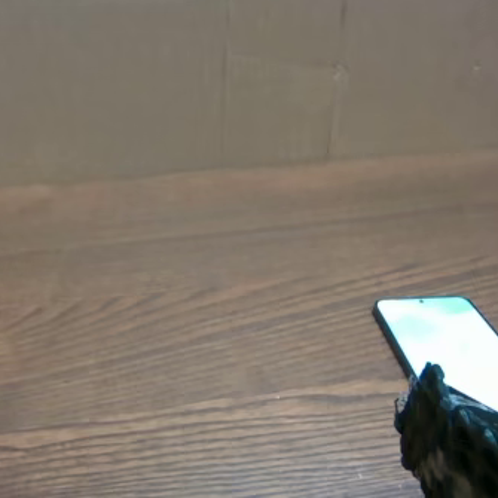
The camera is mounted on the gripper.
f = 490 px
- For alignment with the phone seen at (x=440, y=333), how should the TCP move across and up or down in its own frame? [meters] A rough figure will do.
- Move the gripper 0.18 m to the right and 0.15 m down.
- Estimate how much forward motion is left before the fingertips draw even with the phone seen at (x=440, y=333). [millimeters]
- Approx. 206 mm.
